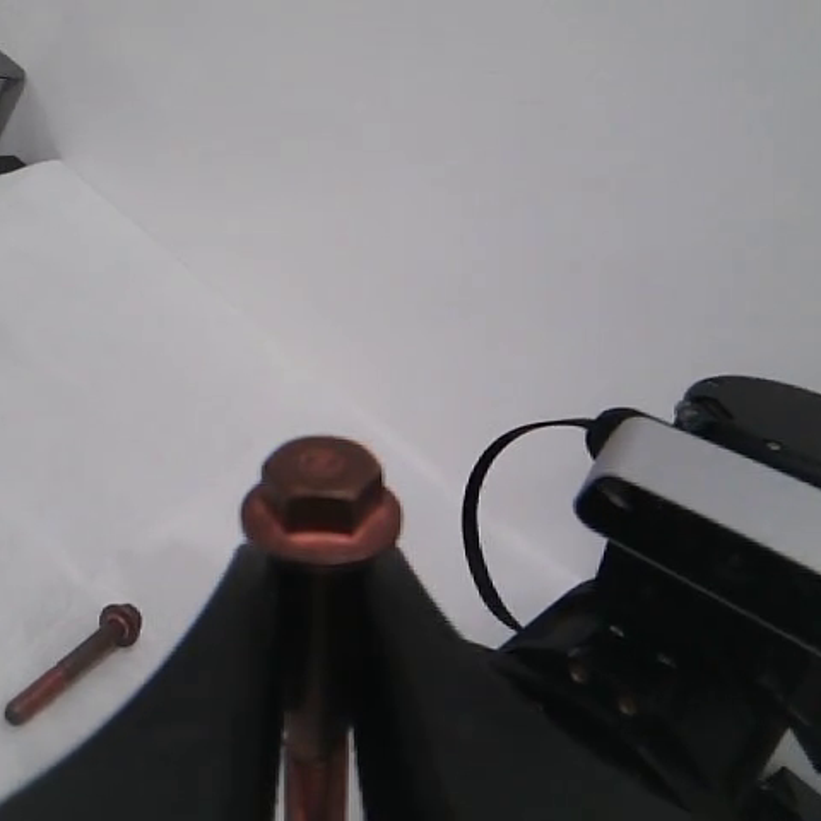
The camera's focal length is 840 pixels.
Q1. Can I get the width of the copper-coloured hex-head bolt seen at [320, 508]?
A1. 1.8 centimetres

